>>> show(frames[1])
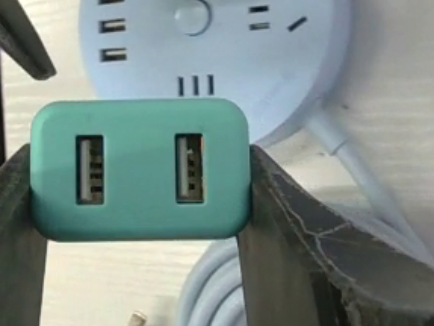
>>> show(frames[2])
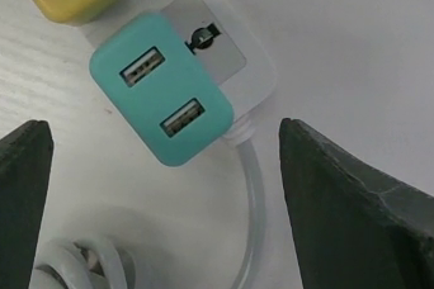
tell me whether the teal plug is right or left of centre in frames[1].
left

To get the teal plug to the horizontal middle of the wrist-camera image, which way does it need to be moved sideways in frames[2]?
right

